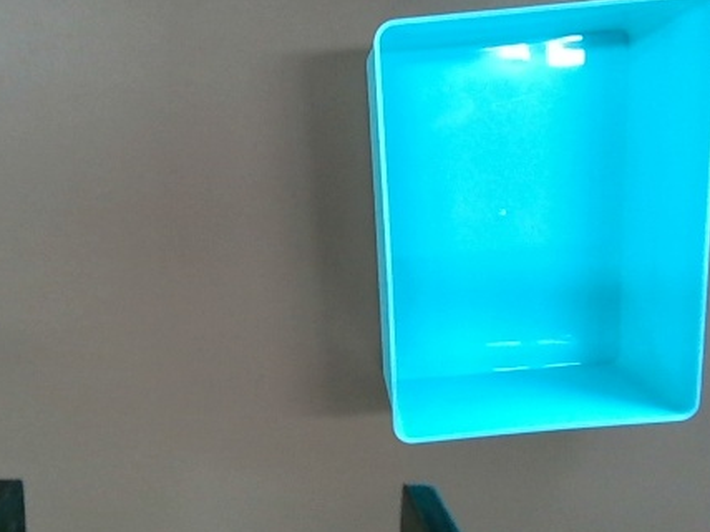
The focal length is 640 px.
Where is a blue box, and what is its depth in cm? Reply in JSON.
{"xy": [546, 136], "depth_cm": 55.4}
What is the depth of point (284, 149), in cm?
55.9
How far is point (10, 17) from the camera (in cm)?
53.7
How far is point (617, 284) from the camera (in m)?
0.582
